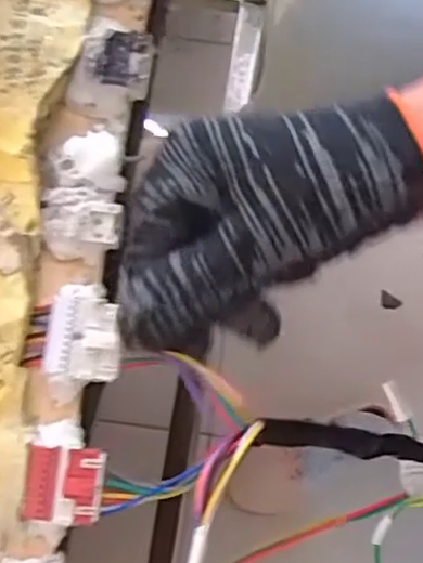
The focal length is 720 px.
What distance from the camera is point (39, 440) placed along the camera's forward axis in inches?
9.74

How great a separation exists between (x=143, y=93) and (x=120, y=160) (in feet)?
0.093

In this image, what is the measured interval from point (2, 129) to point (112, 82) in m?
0.043

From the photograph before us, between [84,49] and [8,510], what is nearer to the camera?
[8,510]

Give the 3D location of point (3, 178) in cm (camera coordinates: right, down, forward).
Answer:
(-7.3, -3.7, 26.3)

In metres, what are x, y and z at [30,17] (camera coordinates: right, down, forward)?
(-0.067, -0.099, 0.276)

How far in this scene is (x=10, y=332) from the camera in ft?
0.828

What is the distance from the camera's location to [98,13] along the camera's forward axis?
27.7 centimetres

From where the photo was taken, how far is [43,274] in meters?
0.260

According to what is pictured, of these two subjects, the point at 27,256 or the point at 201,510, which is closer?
the point at 201,510

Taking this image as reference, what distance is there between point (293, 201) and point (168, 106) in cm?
98.0

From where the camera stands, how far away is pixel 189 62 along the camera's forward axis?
1.160m

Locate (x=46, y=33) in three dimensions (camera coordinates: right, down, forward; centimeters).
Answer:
(-6.1, -9.2, 27.3)

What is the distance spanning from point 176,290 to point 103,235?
3.2cm

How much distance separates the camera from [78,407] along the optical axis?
25.3 cm

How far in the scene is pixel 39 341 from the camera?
0.839ft

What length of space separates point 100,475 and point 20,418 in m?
0.033

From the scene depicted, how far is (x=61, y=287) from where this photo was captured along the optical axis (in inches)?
10.20

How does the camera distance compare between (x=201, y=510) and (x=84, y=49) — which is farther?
(x=84, y=49)

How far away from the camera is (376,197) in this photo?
0.243m
